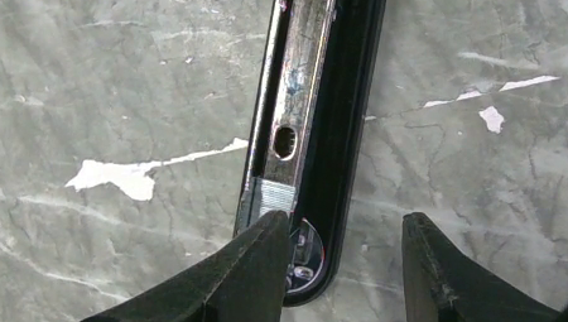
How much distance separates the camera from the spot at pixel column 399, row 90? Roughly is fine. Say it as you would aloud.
seventeen centimetres
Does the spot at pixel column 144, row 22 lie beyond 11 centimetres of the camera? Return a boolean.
true
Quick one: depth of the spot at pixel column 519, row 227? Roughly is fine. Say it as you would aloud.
seventeen centimetres
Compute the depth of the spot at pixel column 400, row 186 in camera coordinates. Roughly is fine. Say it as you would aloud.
eighteen centimetres
